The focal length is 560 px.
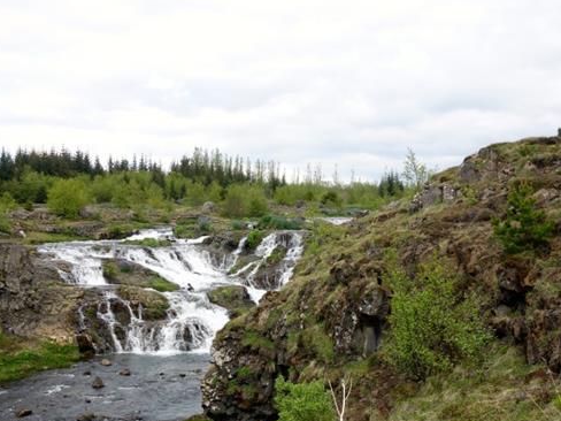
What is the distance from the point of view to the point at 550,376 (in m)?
14.6

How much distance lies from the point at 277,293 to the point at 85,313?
2459 cm

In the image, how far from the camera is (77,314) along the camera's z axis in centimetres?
4653

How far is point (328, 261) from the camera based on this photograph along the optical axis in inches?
1187

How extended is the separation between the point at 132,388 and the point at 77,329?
13108mm

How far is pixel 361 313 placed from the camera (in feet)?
73.6

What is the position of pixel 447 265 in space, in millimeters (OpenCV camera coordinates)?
(6453, 2150, 21943)

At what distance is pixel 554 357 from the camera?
1535cm

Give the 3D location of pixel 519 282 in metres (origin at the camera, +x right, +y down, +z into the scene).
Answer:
(7.98, 2.44, 19.11)

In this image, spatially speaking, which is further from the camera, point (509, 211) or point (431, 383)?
point (509, 211)

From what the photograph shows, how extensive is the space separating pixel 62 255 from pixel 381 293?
47323 millimetres

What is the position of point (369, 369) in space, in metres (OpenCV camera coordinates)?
(3.29, 5.92, 20.57)

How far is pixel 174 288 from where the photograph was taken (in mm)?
56928

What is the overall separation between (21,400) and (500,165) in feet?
104

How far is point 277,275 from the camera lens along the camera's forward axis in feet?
206

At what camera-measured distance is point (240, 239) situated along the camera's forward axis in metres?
72.0

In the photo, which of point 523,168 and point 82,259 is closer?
point 523,168

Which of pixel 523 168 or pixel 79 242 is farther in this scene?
pixel 79 242

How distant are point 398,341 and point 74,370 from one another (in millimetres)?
29730

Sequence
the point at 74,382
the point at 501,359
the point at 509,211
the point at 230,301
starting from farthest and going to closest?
the point at 230,301 > the point at 74,382 > the point at 509,211 > the point at 501,359

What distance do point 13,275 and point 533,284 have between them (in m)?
42.3

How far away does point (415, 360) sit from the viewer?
17.7m

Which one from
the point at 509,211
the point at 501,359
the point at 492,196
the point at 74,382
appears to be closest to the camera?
the point at 501,359
